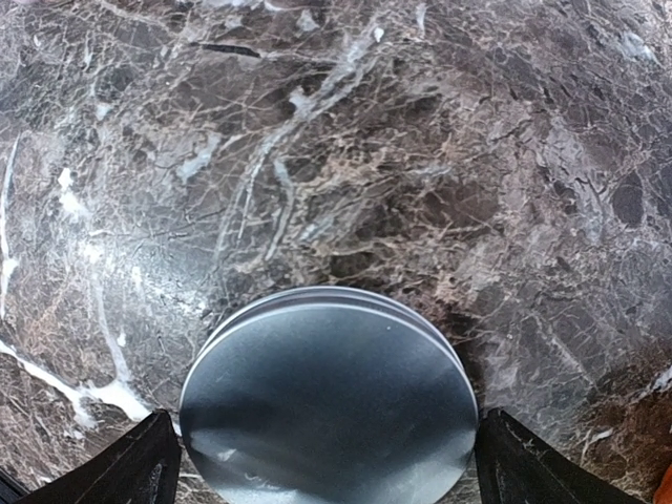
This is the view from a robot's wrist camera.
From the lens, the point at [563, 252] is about 8.8 cm away.
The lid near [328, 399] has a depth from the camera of 8.4 cm.
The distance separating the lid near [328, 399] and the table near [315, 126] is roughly 6.8 cm.
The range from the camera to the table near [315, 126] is 8.7 cm.
